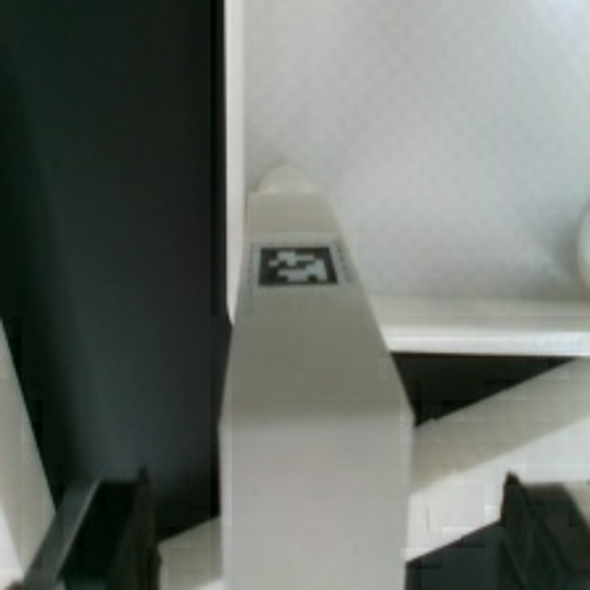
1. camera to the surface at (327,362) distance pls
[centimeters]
Somewhere near 7.4cm.
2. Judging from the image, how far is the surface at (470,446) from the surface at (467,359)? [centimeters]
Straight line: 2.7cm.
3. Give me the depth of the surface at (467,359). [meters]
It's about 0.219m away.
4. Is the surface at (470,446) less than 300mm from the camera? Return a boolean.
true
